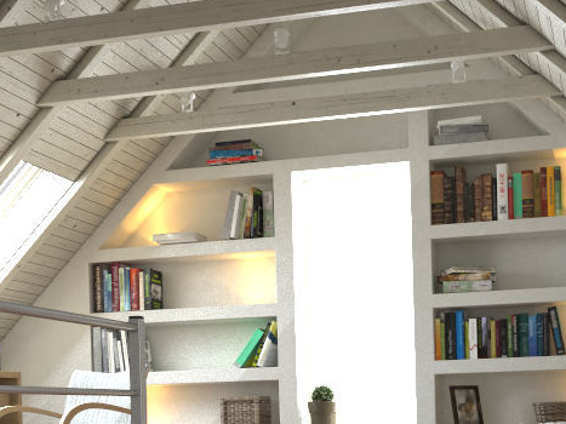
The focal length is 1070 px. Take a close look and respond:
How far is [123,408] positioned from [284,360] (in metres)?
1.19

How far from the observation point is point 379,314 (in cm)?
558

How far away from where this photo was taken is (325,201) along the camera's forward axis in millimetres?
5706

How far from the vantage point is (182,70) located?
4.47 meters

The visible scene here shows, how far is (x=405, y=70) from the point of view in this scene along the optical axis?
18.4ft

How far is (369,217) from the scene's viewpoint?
5.69 metres

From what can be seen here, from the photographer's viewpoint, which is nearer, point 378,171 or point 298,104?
point 298,104

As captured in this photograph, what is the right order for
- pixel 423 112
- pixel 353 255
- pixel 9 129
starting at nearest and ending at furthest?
pixel 9 129 → pixel 423 112 → pixel 353 255

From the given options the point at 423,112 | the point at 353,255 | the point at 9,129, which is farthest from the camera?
the point at 353,255

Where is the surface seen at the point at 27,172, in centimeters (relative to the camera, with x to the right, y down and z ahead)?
(-122, -18, 532)

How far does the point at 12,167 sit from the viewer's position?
4756 millimetres

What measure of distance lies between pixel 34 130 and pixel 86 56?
378mm

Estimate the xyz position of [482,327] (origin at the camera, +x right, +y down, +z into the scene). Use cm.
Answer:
(96, 55, 508)

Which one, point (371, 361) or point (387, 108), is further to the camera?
point (371, 361)

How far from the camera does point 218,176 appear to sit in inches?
220

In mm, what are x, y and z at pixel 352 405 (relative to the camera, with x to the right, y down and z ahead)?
(362, 1005, 5539)

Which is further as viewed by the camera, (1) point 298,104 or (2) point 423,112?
(2) point 423,112

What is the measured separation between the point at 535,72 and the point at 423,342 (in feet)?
4.39

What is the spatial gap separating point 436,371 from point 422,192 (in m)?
0.87

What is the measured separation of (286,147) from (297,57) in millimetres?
1417

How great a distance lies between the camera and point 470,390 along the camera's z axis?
198 inches

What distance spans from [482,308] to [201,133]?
1710mm

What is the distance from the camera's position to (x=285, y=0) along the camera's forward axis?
372cm
